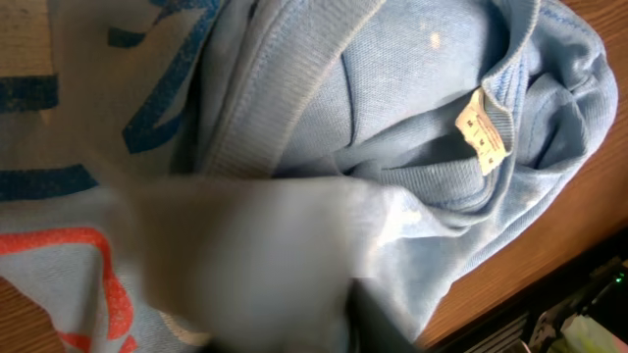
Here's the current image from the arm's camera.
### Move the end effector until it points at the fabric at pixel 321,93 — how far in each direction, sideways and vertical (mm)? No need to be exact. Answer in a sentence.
Move the gripper 3mm to the right and 54mm up.

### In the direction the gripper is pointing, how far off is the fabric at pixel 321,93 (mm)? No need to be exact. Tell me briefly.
20mm along the approach axis.

